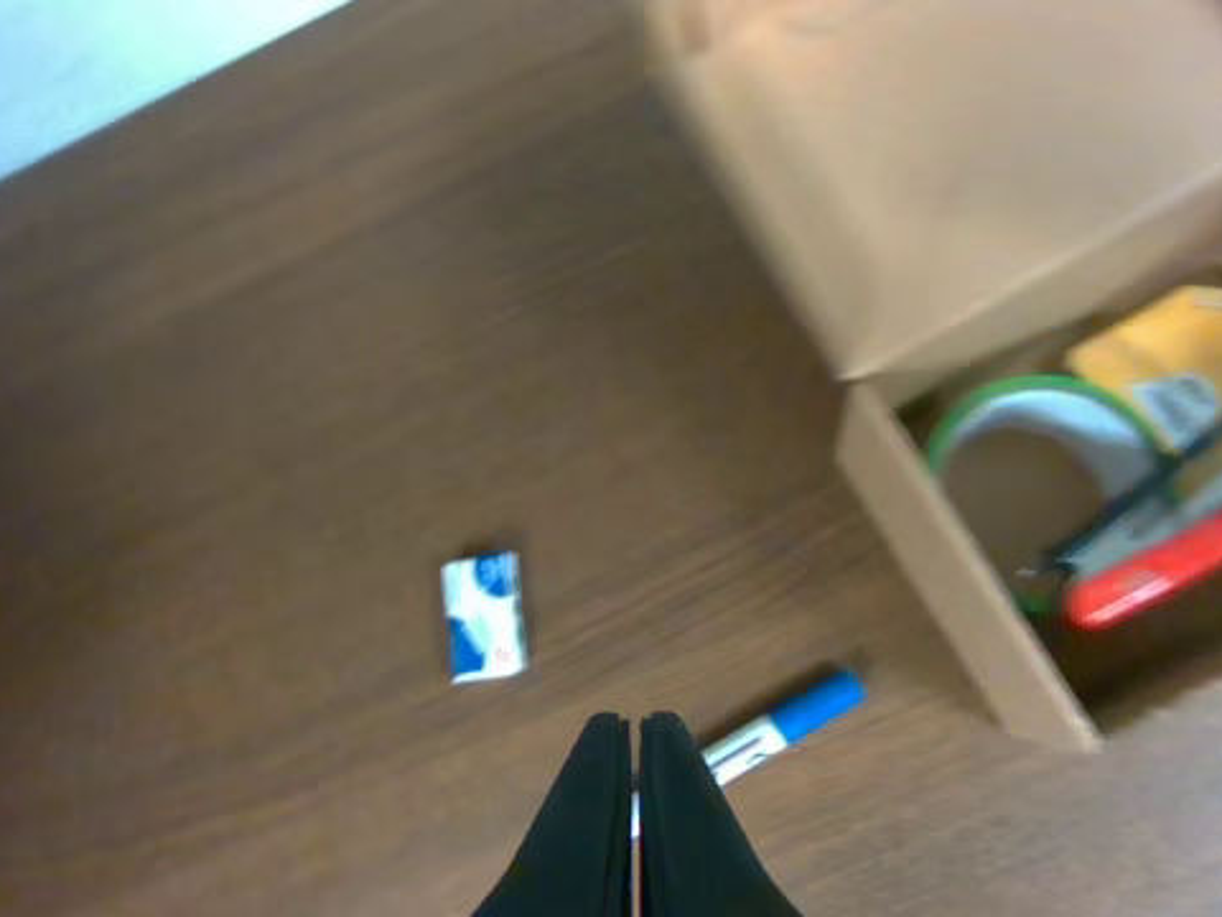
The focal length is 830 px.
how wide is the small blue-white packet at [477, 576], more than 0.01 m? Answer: Yes.
